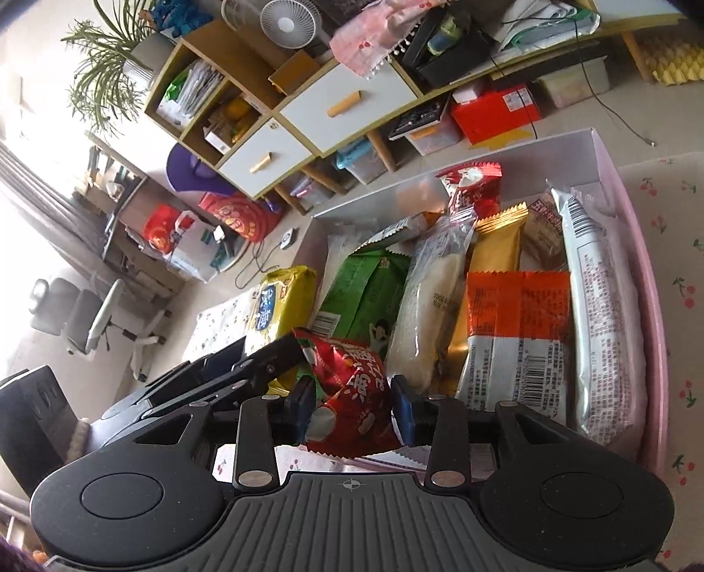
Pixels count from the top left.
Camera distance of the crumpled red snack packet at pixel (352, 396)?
Its depth is about 11.7 cm.
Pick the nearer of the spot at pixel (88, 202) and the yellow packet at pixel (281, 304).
The yellow packet at pixel (281, 304) sits closer.
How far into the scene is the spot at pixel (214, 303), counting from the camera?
Roughly 156.9 cm.
